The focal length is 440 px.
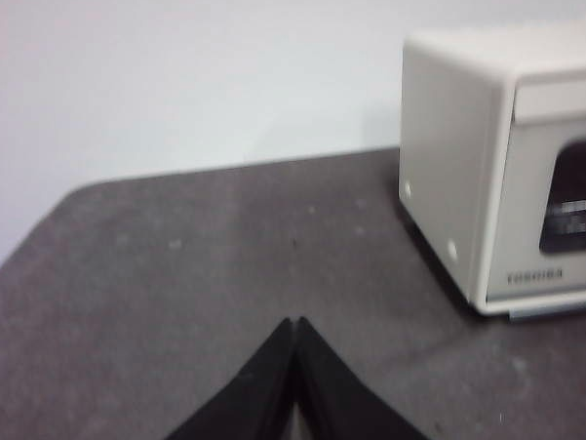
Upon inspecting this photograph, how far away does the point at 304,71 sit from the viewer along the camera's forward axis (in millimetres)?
678

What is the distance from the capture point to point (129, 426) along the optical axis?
1.002 ft

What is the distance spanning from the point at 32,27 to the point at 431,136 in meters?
0.571

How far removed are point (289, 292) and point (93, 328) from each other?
180mm

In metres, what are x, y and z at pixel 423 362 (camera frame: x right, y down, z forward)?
(0.097, 0.106, 0.329)

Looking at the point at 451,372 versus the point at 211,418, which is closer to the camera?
the point at 211,418

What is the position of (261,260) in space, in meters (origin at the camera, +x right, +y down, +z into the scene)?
(-0.034, 0.044, 0.475)

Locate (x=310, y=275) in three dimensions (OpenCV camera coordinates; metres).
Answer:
(0.018, 0.056, 0.442)

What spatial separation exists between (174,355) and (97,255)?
0.217 meters

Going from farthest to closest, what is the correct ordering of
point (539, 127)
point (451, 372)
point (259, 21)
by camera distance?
1. point (259, 21)
2. point (451, 372)
3. point (539, 127)

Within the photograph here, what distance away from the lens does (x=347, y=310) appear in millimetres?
389

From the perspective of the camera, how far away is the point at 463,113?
30.6 cm

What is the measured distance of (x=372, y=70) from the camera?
68.8 centimetres

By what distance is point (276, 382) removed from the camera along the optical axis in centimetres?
8.9

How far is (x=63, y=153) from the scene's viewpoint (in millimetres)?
703

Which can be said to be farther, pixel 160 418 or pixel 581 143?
pixel 160 418

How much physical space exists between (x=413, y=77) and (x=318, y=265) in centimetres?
20.3

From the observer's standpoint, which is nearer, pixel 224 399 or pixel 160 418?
pixel 224 399

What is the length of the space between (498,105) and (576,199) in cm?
9.1

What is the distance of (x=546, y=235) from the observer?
0.304 meters

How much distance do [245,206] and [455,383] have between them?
0.365 m

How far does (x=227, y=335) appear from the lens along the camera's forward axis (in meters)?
0.377

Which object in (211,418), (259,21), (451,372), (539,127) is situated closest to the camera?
(211,418)
